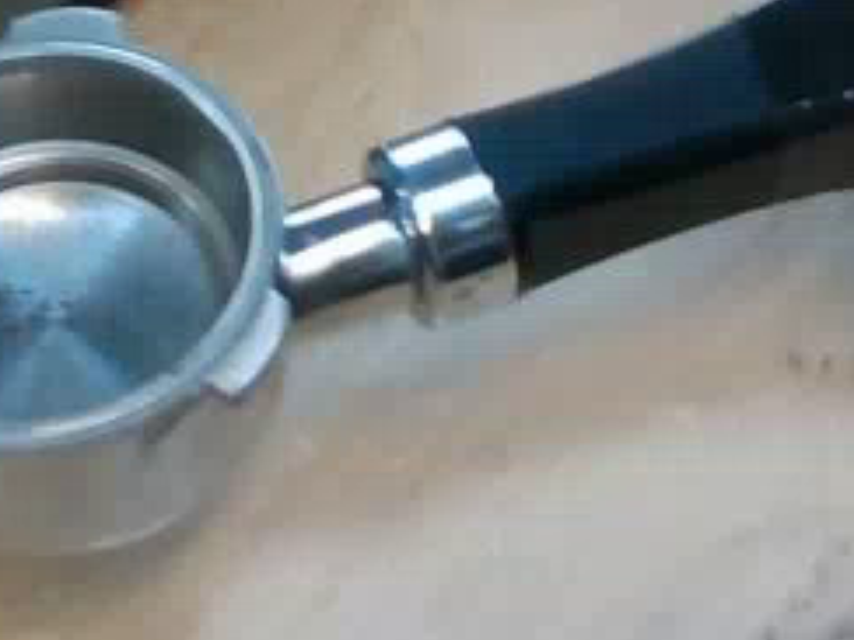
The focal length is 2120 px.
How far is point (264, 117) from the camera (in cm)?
38.4
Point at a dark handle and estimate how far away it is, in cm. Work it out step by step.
Location: (841, 89)
Endpoints: (700, 36), (768, 205)
Apparent span = √((768 − 700)² + (205 − 36)²) = 182 px
Actual span ≈ 2.5 cm
Depth = focal length × actual span / apparent span = 2120 × 2.5 / 182 = 29.1 cm
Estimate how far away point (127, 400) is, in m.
0.258
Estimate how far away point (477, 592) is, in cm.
32.6
